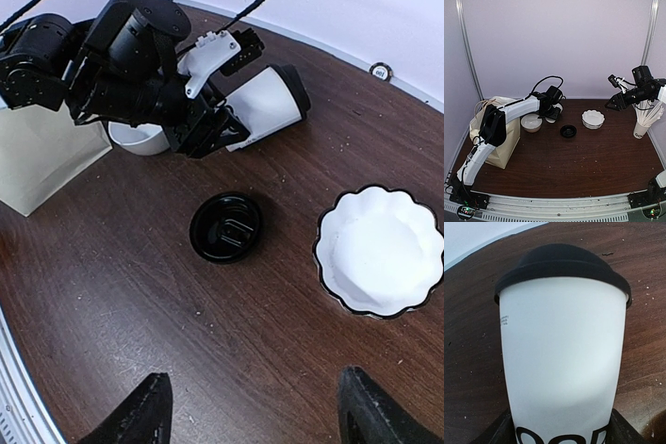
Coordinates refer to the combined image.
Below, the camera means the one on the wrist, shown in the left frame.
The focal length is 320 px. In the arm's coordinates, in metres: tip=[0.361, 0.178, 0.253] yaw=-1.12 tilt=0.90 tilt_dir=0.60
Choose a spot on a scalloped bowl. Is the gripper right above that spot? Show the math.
Scalloped bowl: at (380, 249)
Spot straight below the gripper: (298, 371)
Gap right in the image: about 0.099 m
Gap up in the image: about 0.122 m
Image right, in the arm's axes = (cos(yaw), sin(yaw)) = (cos(-1.12), sin(-1.12)) = (0.436, -0.900)
Image up, in the arm's axes = (-sin(yaw), cos(yaw)) = (0.900, 0.436)
Move = gap right * image right + gap up * image up = 0.099 * (0.436, -0.900) + 0.122 * (0.900, 0.436) = (0.153, -0.036) m
Goal = tip + move = (0.361, 0.178) + (0.153, -0.036) = (0.514, 0.142) m
Length of the move = sqrt(0.153^2 + (-0.036)^2) = 0.157 m
Lined up (within 0.02 m)? 0.157 >= 0.02, so no
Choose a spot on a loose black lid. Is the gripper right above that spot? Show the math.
Loose black lid: at (225, 226)
Spot straight below the gripper: (298, 371)
Gap right in the image: about -0.076 m
Gap up in the image: about 0.169 m
Image right, in the arm's axes = (cos(yaw), sin(yaw)) = (cos(-1.12), sin(-1.12)) = (0.436, -0.900)
Image up, in the arm's axes = (-sin(yaw), cos(yaw)) = (0.900, 0.436)
Move = gap right * image right + gap up * image up = -0.076 * (0.436, -0.900) + 0.169 * (0.900, 0.436) = (0.119, 0.142) m
Goal = tip + move = (0.361, 0.178) + (0.119, 0.142) = (0.480, 0.320) m
Length of the move = sqrt(0.119^2 + 0.142^2) = 0.185 m
Lined up (within 0.02 m)? 0.185 >= 0.02, so no
